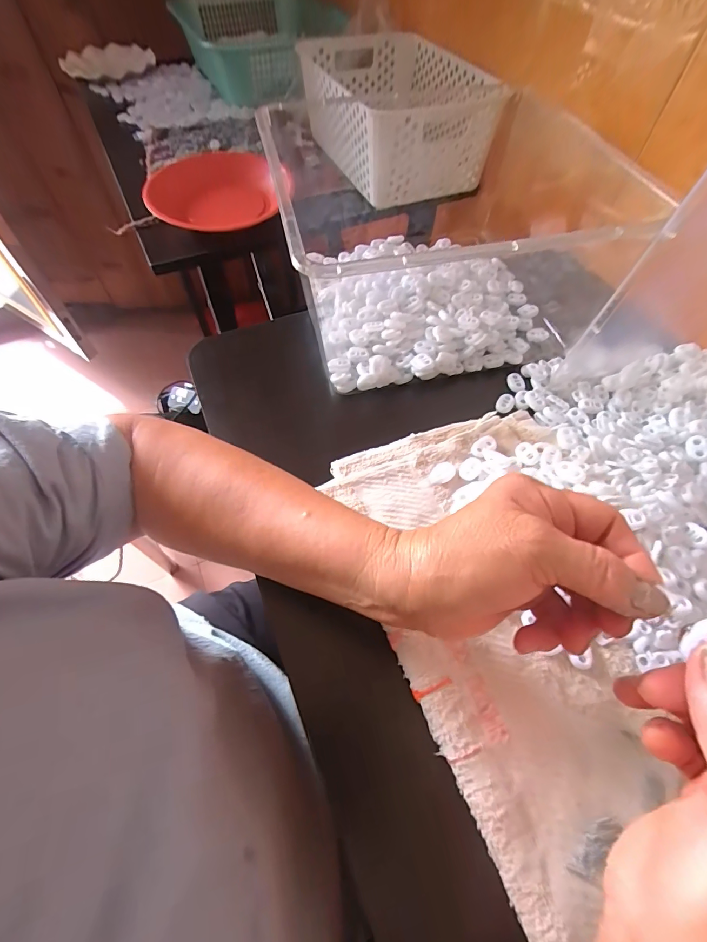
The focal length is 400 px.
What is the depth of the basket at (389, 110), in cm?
61.0
